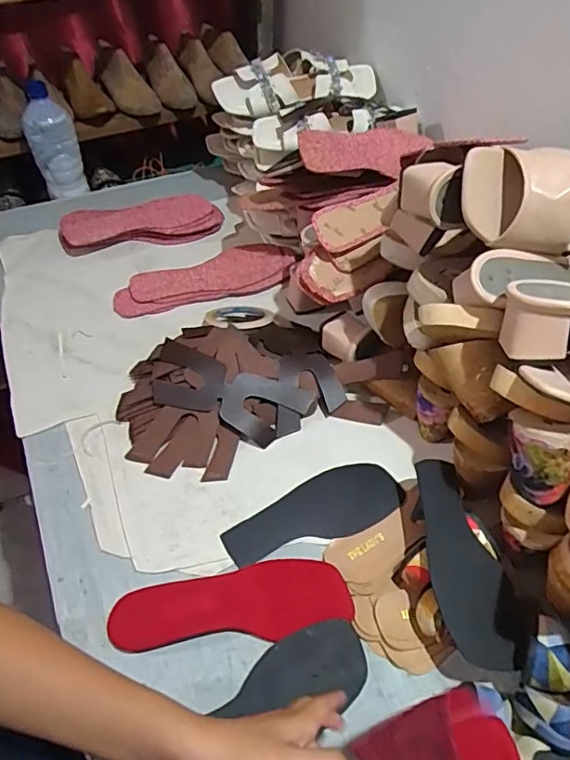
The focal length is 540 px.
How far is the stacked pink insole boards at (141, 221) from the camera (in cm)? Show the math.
Edges: (59, 238), (222, 213)
Physical size ≈ 28.4 cm
Apparent size = √((222 − 59)² + (238 − 213)²) = 165 px
Depth = focal length × physical size ÷ apparent size = 540 × 28.4 ÷ 165 = 92.9 cm
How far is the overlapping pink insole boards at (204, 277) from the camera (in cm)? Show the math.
Edges: (113, 298), (295, 261)
Physical size ≈ 29.4 cm
Apparent size = √((295 − 113)² + (298 − 261)²) = 186 px
Depth = focal length × physical size ÷ apparent size = 540 × 29.4 ÷ 186 = 85.4 cm
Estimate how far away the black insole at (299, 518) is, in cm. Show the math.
Edges: (225, 548), (396, 480)
Physical size ≈ 21.0 cm
Apparent size = √((396 − 225)² + (548 − 480)²) = 184 px
Depth = focal length × physical size ÷ apparent size = 540 × 21.0 ÷ 184 = 61.6 cm
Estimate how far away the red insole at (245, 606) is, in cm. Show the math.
Edges: (108, 637), (346, 585)
Physical size ≈ 24.7 cm
Apparent size = √((346 − 108)² + (637 − 585)²) = 244 px
Depth = focal length × physical size ÷ apparent size = 540 × 24.7 ÷ 244 = 54.7 cm
